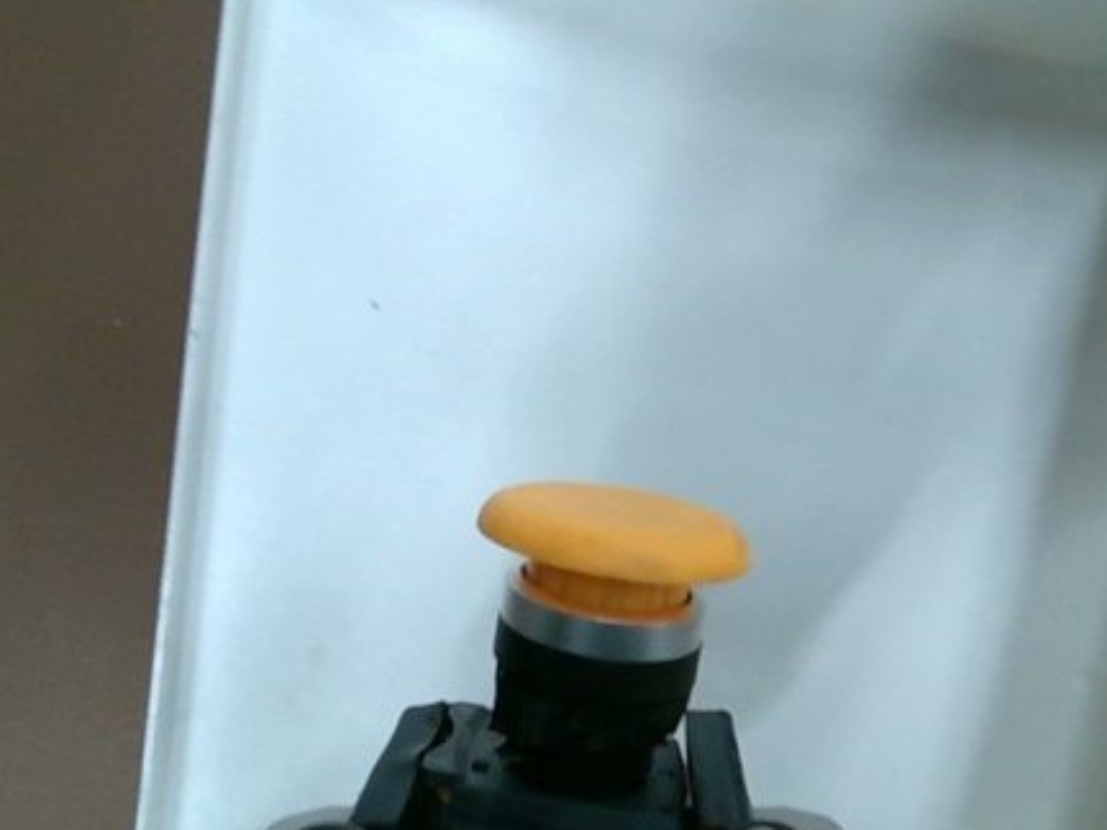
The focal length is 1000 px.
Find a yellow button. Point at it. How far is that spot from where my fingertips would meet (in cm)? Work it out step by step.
Where the fingertips would meet: at (566, 759), depth ≈ 16.4 cm
Yellow button: at (611, 549), depth ≈ 14.0 cm
Ahead = object depth - fingertip depth = 14.0 - 16.4 = -2.4 cm
Right of the fingertips ≈ 0.8 cm
Down from the fingertips ≈ -3.8 cm
Straight-line distance = √(ahead² + right² + down²) = √((-2.4)² + 0.8² + (-3.8)²) = 4.6 cm
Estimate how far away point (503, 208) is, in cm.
19.7
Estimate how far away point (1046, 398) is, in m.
0.210
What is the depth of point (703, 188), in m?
0.200
